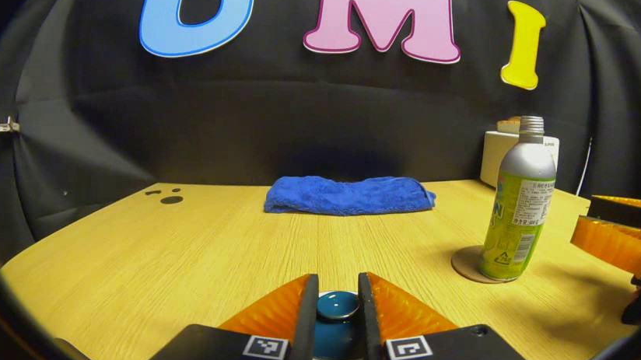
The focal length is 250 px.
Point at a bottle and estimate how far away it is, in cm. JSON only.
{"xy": [524, 186], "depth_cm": 17.5}
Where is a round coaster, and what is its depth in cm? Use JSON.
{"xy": [466, 256], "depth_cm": 25.7}
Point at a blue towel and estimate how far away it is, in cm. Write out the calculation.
Position in the image: (387, 194)
Endpoints: (267, 194), (435, 196)
Apparent size = sqrt((435 - 267)^2 + (196 - 194)^2) = 168 px
True size ≈ 32.5 cm
Distance = focal length * true size / apparent size = 250 * 32.5 / 168 = 48.4 cm
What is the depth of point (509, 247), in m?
0.19
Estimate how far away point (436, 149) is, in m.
0.59
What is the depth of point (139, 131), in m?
0.48
